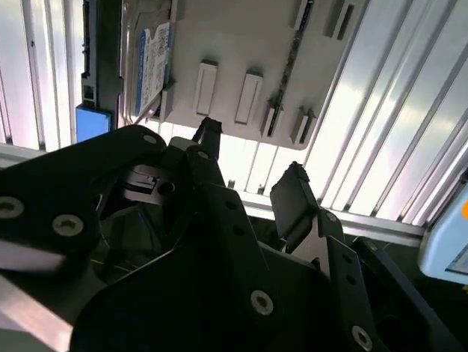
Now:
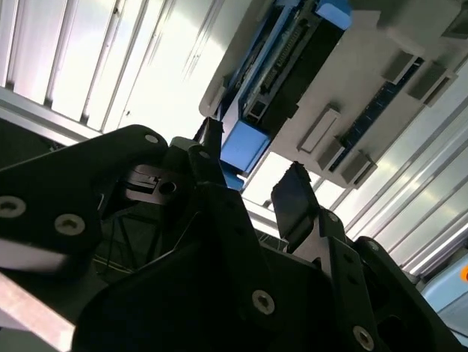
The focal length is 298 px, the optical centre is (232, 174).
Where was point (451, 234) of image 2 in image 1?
[443, 171]
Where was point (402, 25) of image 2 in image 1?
out of view
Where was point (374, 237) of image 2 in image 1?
[356, 194]
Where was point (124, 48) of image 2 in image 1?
[50, 75]
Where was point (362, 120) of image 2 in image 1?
[285, 76]
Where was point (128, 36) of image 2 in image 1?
[50, 64]
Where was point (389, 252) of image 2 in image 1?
[380, 205]
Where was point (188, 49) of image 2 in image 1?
hidden
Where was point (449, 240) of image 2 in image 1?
[444, 178]
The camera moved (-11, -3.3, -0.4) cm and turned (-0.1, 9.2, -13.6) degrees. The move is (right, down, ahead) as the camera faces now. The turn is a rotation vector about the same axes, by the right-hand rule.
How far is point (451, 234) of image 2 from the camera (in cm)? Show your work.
Same point in image 1: (443, 171)
Lens distortion: small
Without the rotation = (443, 171) rotated by (0.1, -9.2, 13.6) degrees = (374, 211)
Parallax in x = 374 − 451 = -77 px
Pixels from centre = 374 − 232 = 142 px
Depth = (focal length × move right − pixels from centre × move ahead) ÷ parallax = (298 × (-11) − 142 × (-0.4)) ÷ (-77) = (-3278 − (-56.8)) ÷ (-77) = -3221.2 ÷ (-77) = 41.8 cm
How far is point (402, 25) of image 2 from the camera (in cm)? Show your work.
Same point in image 1: out of view, so can't triangulate
Depth ≈ 15.1 cm
